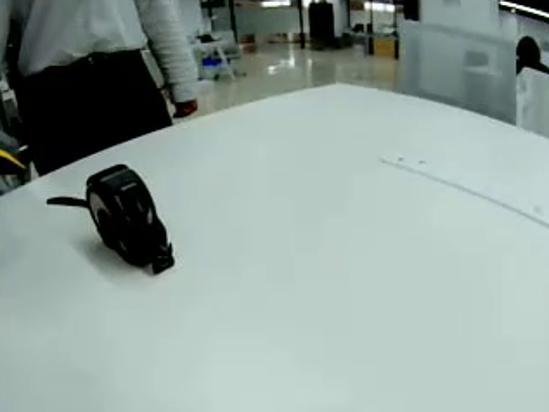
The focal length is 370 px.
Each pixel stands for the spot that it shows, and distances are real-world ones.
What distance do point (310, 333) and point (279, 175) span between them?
0.948ft

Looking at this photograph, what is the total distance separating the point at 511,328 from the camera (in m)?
0.236

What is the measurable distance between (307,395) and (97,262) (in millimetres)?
266

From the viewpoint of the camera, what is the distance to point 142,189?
34.0 centimetres

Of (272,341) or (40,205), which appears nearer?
(272,341)

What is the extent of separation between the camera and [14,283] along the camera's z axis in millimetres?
329

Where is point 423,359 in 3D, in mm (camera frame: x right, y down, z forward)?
(105, 100, 221)

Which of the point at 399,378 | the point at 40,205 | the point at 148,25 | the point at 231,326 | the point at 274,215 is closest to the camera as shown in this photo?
the point at 399,378

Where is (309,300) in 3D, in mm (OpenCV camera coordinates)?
(28, 73, 280)

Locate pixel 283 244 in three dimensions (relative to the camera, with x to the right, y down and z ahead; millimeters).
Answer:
(9, 38, 357)

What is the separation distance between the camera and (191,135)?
725 mm

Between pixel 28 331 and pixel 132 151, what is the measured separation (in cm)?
47.3

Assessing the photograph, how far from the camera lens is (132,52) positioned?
2.645ft

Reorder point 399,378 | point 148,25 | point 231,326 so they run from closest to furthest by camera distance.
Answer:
1. point 399,378
2. point 231,326
3. point 148,25

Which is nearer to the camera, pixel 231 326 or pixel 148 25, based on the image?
pixel 231 326

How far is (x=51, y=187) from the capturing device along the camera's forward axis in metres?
0.572

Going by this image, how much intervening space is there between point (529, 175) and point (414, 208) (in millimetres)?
262

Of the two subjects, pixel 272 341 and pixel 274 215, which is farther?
pixel 274 215

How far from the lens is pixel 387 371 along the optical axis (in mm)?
214

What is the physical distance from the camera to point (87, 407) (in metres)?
0.195

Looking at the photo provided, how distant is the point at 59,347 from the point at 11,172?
219 millimetres

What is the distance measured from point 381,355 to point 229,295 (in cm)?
13.6

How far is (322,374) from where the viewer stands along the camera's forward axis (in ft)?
0.706
